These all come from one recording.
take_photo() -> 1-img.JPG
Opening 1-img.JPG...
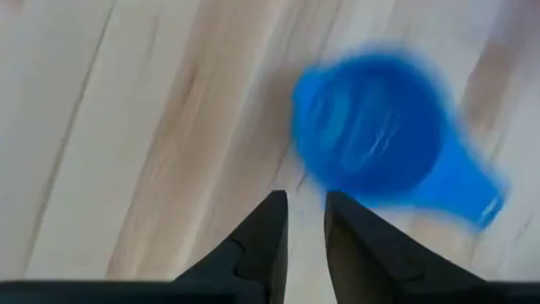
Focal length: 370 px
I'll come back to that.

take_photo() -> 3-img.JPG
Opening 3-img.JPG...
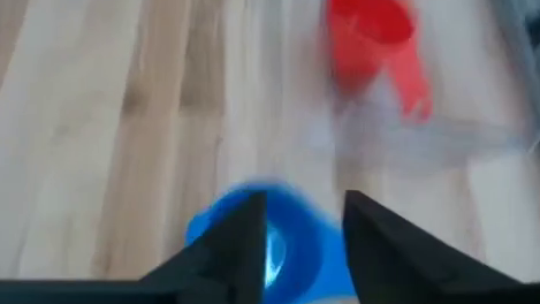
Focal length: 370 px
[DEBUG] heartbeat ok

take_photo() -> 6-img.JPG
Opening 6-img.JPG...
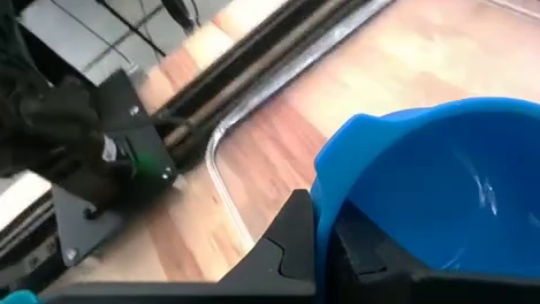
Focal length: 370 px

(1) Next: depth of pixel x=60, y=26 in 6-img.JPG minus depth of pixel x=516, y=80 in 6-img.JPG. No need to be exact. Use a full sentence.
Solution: The range offset of pixel x=60, y=26 in 6-img.JPG beyond pixel x=516, y=80 in 6-img.JPG is 2734 mm.
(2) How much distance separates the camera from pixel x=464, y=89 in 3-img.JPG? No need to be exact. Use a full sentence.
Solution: Relative to the camera, pixel x=464, y=89 in 3-img.JPG sits at a depth of 386 mm.
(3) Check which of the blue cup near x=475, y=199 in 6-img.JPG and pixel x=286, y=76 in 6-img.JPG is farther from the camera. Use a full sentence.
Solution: Out of the blue cup near x=475, y=199 in 6-img.JPG and pixel x=286, y=76 in 6-img.JPG, the one further from the camera is pixel x=286, y=76 in 6-img.JPG.
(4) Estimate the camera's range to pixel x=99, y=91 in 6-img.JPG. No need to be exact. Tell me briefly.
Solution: Measured from the camera, pixel x=99, y=91 in 6-img.JPG is 456 mm away.
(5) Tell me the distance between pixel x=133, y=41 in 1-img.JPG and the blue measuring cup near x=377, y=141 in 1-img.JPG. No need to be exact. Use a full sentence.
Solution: Pixel x=133, y=41 in 1-img.JPG and the blue measuring cup near x=377, y=141 in 1-img.JPG sit about 153 mm from each other.
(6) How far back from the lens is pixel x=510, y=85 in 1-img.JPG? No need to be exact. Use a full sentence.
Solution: From where the picture was taken, pixel x=510, y=85 in 1-img.JPG is about 243 mm away.
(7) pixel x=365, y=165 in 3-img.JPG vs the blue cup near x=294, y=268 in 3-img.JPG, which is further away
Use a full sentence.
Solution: Ranking pixel x=365, y=165 in 3-img.JPG and the blue cup near x=294, y=268 in 3-img.JPG by depth, the farther comes out as pixel x=365, y=165 in 3-img.JPG.
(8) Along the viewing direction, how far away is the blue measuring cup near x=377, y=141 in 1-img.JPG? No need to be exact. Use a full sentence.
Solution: Along the camera's viewing axis, the blue measuring cup near x=377, y=141 in 1-img.JPG is 227 mm out.
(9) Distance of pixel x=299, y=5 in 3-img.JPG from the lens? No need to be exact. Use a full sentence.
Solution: Relative to the camera, pixel x=299, y=5 in 3-img.JPG sits at a depth of 385 mm.
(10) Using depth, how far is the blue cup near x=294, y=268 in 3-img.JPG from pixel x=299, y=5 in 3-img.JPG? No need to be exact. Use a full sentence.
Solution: A straight line from the blue cup near x=294, y=268 in 3-img.JPG to pixel x=299, y=5 in 3-img.JPG would be 266 mm long.
